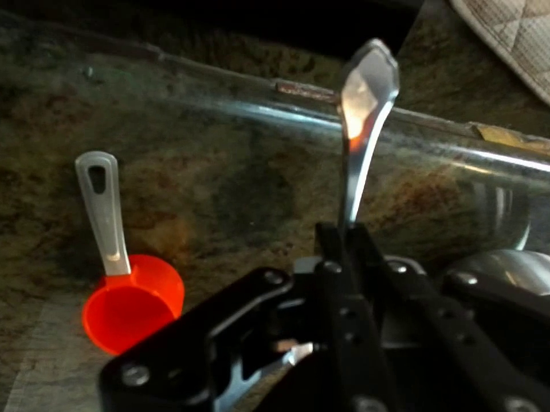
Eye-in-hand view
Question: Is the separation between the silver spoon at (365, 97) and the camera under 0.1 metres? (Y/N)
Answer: N

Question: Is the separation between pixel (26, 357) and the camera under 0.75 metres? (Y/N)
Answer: Y

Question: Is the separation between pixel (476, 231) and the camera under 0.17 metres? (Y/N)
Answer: N

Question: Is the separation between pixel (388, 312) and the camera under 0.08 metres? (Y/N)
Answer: N

